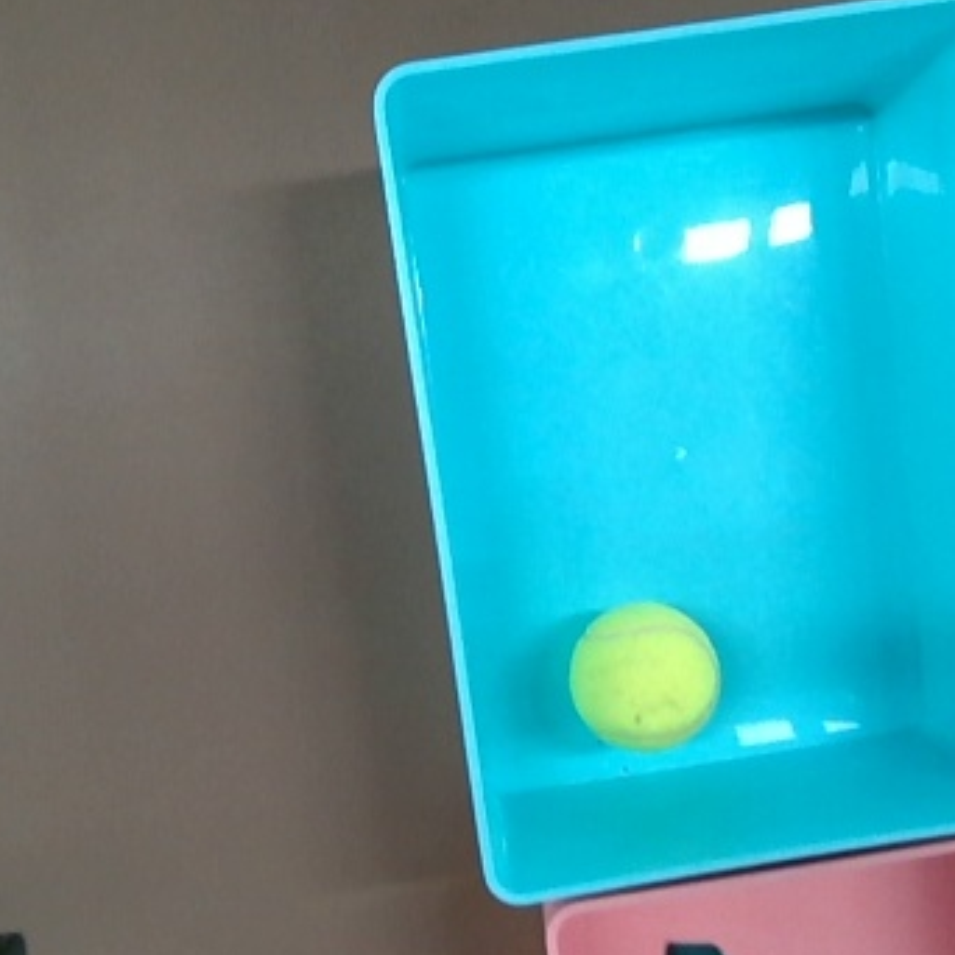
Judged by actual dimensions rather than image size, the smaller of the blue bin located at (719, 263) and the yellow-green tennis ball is the yellow-green tennis ball.
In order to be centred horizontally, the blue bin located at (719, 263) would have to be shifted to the left.
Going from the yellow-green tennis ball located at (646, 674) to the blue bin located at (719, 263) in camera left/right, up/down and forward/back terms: 1.7 inches to the right, 7.3 inches up and 1.8 inches forward.
